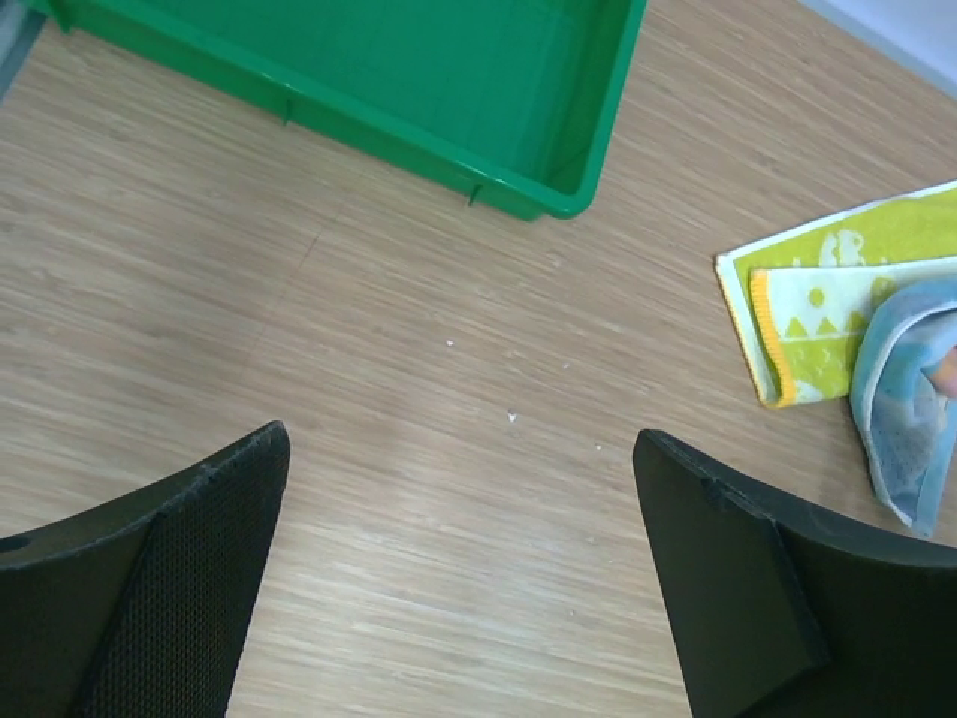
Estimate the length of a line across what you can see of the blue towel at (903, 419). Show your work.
Actual size ≈ 18.7 cm
Endpoints: (903, 289), (903, 521)
Size in the image = 521 - 289 = 232 px
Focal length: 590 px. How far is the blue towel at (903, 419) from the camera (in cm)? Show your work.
Depth = focal length · actual size / size in the image = 590 · 18.7 / 232 = 47.6 cm
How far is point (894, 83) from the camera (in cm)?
52.9
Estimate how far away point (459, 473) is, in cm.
37.2
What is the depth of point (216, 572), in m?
0.10
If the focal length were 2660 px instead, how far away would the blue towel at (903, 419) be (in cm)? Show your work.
Depth = focal length · actual size / size in the image = 2660 · 18.7 / 232 = 214.4 cm
